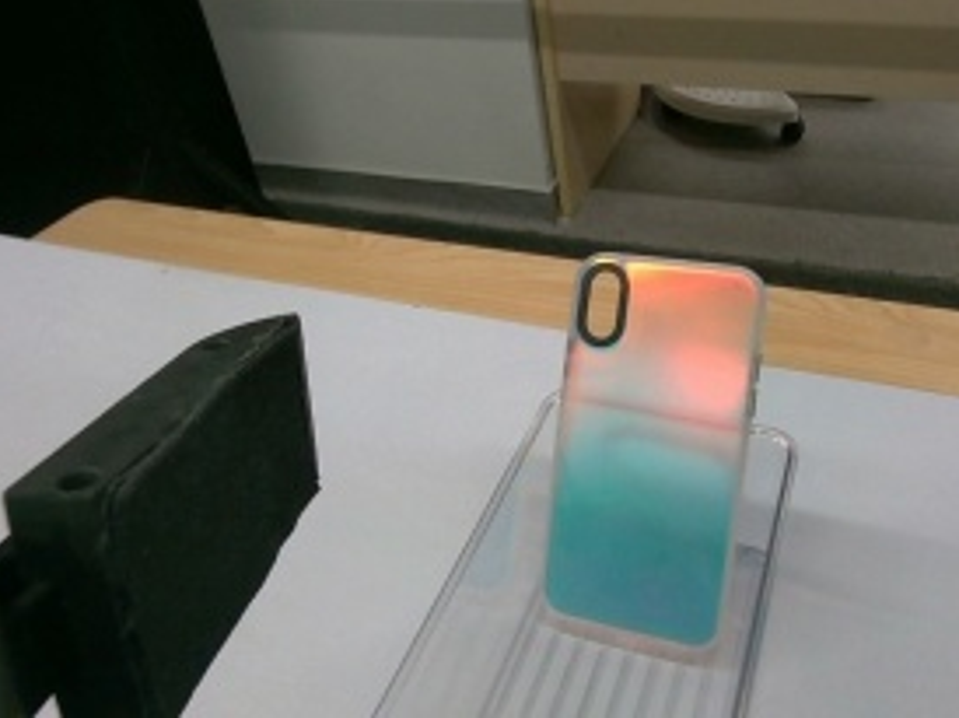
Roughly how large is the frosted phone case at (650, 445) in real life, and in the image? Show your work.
Real size ≈ 14.4 cm
Opposite edges: (626, 632), (675, 261)
Apparent size = √((675 - 626)² + (632 - 261)²) = 374 px
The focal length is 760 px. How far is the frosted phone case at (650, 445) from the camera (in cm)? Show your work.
Depth = focal length × real size / apparent size = 760 × 14.4 / 374 = 29.3 cm
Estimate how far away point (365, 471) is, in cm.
38.2
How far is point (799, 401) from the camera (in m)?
0.392
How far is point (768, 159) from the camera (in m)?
1.884
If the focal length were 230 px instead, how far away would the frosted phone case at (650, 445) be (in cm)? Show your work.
Depth = focal length × real size / apparent size = 230 × 14.4 / 374 = 8.9 cm
